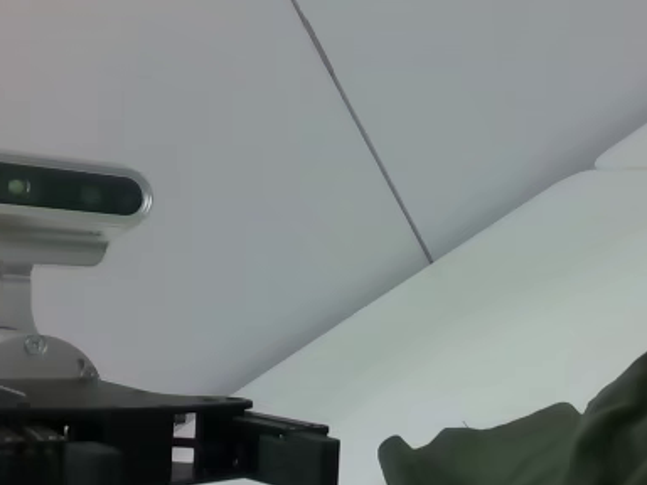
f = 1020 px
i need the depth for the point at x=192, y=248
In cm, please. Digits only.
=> 83.9
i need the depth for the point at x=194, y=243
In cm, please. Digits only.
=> 83.9
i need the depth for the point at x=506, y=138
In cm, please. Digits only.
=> 91.2
